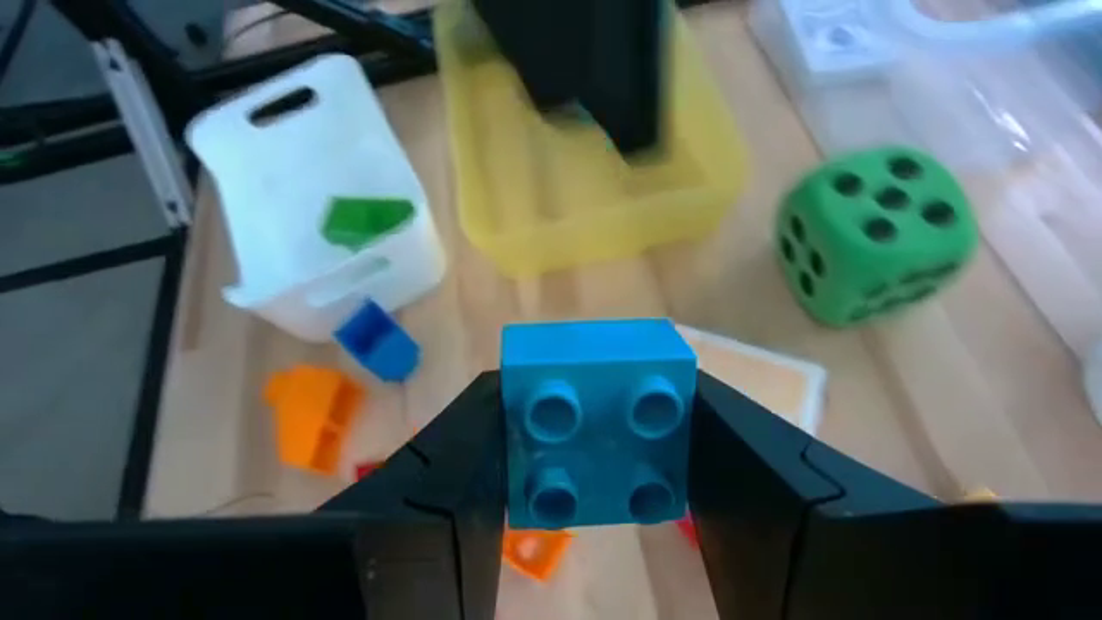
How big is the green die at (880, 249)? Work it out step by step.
Real size ≈ 9.5 cm
Edges: (843, 157), (903, 306)
Size in pixels = √((903 - 843)² + (306 - 157)²) = 161 px
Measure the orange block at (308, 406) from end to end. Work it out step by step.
Real size ≈ 6.0 cm
Edges: (287, 461), (323, 368)
Size in pixels = √((323 - 287)² + (461 - 368)²) = 100 px
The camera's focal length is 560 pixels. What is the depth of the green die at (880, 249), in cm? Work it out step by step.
Distance = focal length × real size / size in pixels = 560 × 9.5 / 161 = 33.0 cm
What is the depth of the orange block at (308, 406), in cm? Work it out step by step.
Distance = focal length × real size / size in pixels = 560 × 6.0 / 100 = 33.6 cm
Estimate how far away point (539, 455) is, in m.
0.091
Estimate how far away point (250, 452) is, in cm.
37.9
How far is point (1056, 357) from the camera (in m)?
0.327
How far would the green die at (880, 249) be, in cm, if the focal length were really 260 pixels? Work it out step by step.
Distance = focal length × real size / size in pixels = 260 × 9.5 / 161 = 15.3 cm
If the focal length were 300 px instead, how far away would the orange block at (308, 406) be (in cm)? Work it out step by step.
Distance = focal length × real size / size in pixels = 300 × 6.0 / 100 = 18.0 cm
